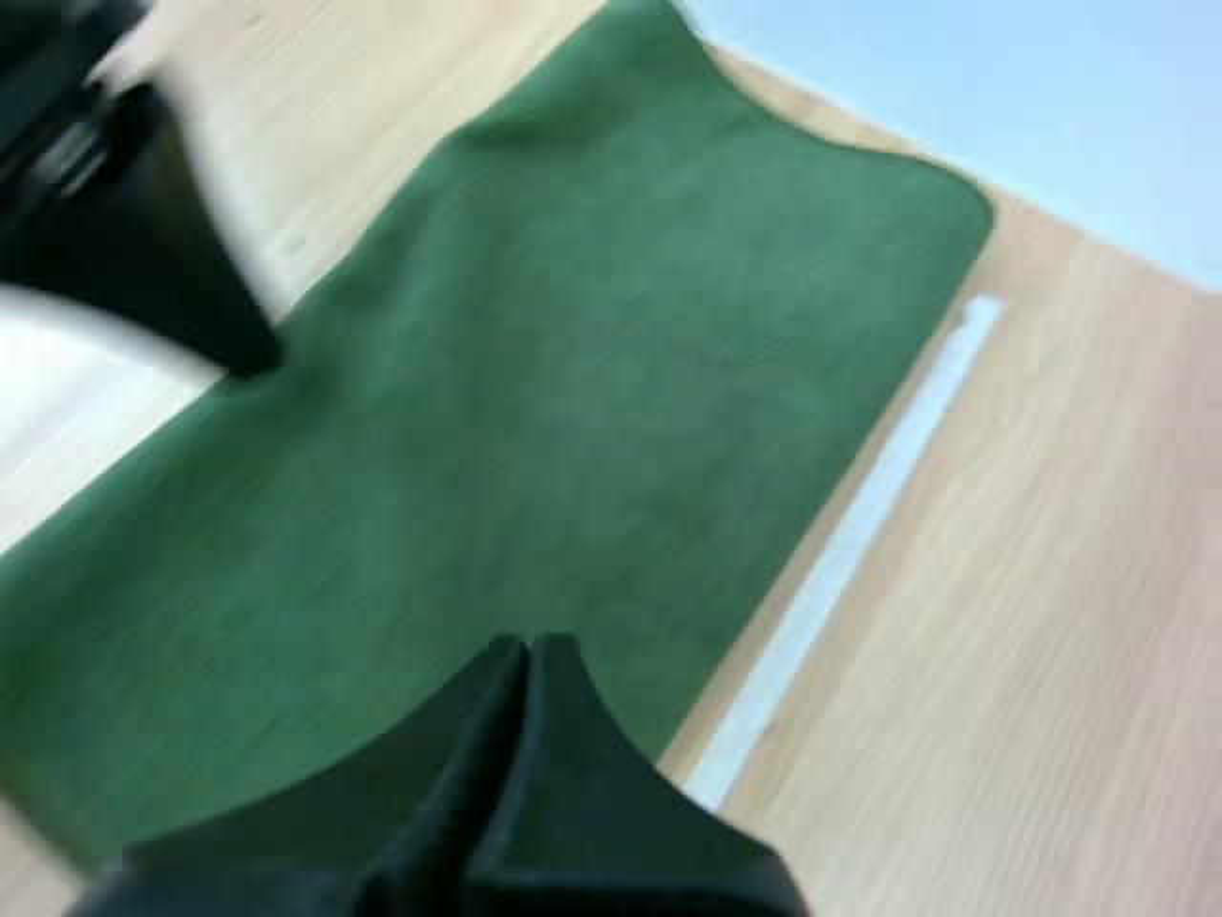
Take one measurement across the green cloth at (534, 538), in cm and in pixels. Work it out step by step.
True size ~ 19.1 cm
Edge pixels: (305, 296), (691, 704)
Size in the image = sqrt((691 - 305)**2 + (704 - 296)**2) = 562 px
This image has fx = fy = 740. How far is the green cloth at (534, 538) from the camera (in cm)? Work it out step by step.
Distance from the camera = focal length * true size / size in the image = 740 * 19.1 / 562 = 25.1 cm
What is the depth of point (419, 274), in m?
0.272
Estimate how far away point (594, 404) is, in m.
0.256
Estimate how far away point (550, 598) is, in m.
0.231
